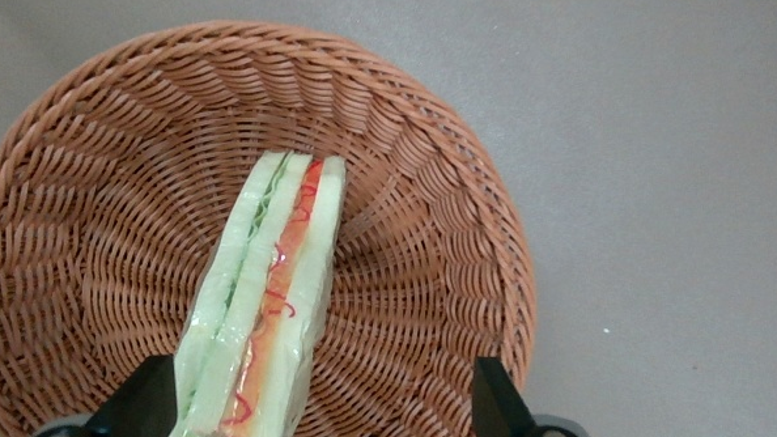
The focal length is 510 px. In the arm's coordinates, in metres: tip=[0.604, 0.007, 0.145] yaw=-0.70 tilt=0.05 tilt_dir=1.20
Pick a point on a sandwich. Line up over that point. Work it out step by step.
Sandwich: at (272, 300)
Going straight down, the gripper lands at: (347, 269)
Offset right in the image ≈ -0.028 m
Offset up in the image ≈ 0.005 m, ignoring height (the point only appears below the landing spot because of the viewpoint)
Image right, in the arm's axes = (cos(yaw), sin(yaw)) = (cos(-0.70), sin(-0.70)) = (0.765, -0.644)
Image up, in the arm's axes = (-sin(yaw), cos(yaw)) = (0.644, 0.765)
Move = offset right * image right + offset up * image up = -0.028 * (0.765, -0.644) + 0.005 * (0.644, 0.765) = (-0.018, 0.022) m
Goal = tip + move = (0.604, 0.007) + (-0.018, 0.022) = (0.586, 0.029) m
Distance to move = sqrt((-0.018)^2 + 0.022^2) = 0.028 m
Lined up before moving (within 0.02 m)? 0.028 >= 0.02, so no
